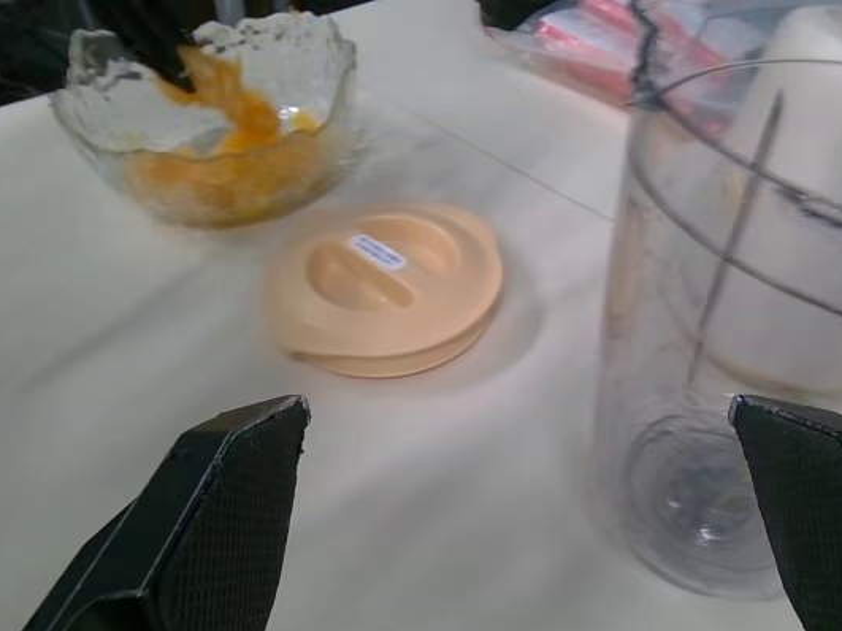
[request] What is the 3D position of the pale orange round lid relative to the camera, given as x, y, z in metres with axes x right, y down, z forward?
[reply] (-0.042, -0.048, 0.327)
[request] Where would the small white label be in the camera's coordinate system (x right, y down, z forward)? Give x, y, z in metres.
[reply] (-0.049, -0.069, 0.336)
